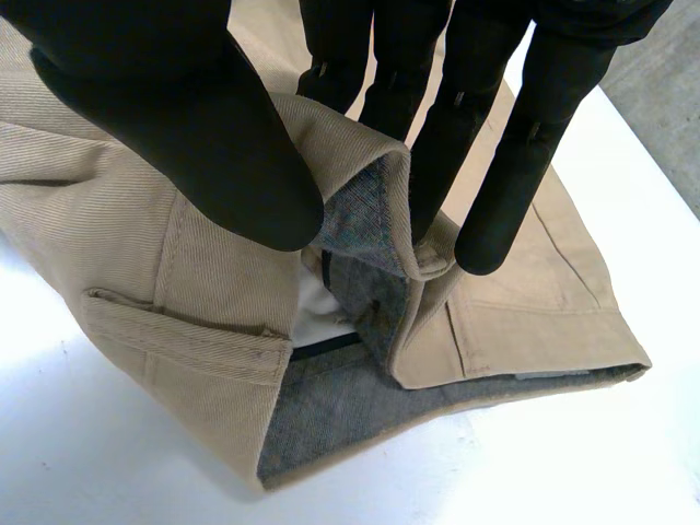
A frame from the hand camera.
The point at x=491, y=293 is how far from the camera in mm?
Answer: 268
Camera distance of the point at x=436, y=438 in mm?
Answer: 203
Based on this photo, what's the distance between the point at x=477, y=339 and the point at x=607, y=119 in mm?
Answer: 490
